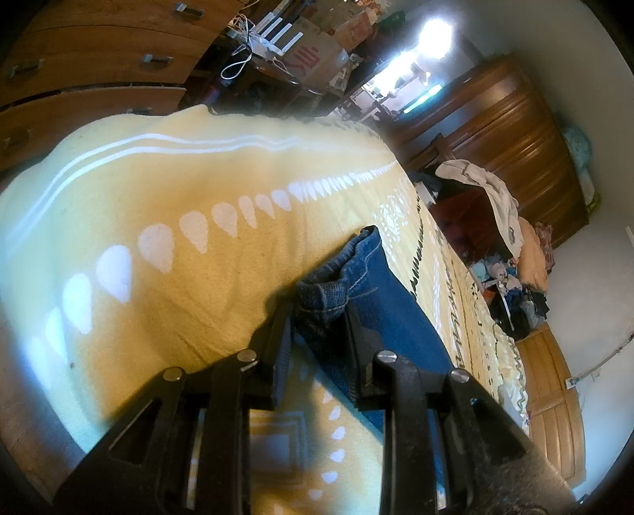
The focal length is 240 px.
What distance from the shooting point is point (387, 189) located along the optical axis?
1.600 feet

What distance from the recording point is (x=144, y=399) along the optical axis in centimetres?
5.3

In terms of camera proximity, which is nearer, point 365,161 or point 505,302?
point 365,161

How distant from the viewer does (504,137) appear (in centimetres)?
142.1

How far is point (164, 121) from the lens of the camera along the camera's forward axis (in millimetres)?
114

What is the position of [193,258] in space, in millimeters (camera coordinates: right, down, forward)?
(-50, 2, 95)

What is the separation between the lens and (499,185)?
1.411m

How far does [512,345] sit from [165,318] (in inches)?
70.42

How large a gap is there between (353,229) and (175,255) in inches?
7.01

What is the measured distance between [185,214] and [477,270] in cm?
196.8

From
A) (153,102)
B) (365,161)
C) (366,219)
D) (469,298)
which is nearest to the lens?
(366,219)

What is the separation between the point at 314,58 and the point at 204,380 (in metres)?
1.396

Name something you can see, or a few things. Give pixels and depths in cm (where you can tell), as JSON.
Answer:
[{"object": "blue denim pants", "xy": [375, 300]}, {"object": "yellow patterned bedspread", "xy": [167, 198], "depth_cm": 9.6}]

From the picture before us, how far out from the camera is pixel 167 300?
80 millimetres

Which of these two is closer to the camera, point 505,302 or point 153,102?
point 153,102

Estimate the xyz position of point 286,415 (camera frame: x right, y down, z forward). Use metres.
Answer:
(-0.012, 0.073, 0.092)

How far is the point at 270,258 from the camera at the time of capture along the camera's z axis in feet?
0.425

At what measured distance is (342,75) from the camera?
53.54 inches
